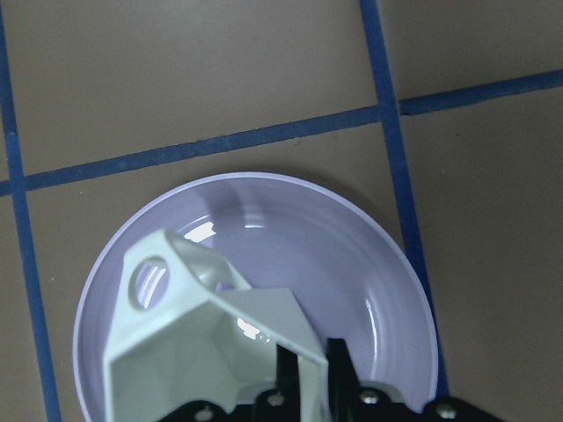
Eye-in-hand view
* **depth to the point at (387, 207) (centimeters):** 23.8
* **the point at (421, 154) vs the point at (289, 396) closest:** point at (289, 396)
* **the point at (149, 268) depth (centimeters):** 24.1
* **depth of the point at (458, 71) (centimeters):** 23.3
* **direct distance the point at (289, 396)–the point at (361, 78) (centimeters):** 18.6
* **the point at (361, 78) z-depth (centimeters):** 23.9
